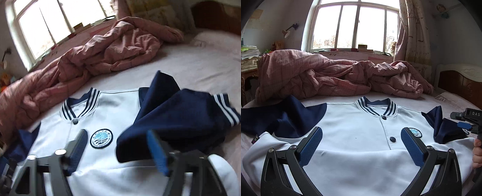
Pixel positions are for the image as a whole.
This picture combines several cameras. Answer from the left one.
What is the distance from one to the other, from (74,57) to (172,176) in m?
0.62

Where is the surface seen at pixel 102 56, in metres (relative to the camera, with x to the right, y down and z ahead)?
(-0.098, -0.232, 0.564)

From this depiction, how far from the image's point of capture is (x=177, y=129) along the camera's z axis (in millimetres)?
121

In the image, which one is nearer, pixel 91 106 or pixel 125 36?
pixel 91 106

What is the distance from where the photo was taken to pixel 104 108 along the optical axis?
12.95 inches

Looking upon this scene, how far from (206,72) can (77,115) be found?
1.597ft

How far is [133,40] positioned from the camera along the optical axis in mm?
539

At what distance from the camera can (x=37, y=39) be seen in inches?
38.96

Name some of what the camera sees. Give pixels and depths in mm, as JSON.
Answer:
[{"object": "pink bedsheet", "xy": [205, 68], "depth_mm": 300}, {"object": "round blue-and-white crest", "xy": [101, 138], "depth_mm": 234}]

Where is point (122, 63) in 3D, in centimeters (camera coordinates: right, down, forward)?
(1.0, -17.2, 51.6)

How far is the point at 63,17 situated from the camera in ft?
3.02

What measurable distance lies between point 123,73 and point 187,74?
27.9cm

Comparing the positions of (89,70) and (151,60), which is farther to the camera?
(89,70)

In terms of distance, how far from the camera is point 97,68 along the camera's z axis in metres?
0.56

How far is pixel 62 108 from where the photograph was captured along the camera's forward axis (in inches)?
15.92

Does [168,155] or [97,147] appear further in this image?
[97,147]

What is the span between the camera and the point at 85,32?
93.2 centimetres

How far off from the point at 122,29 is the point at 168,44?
356mm
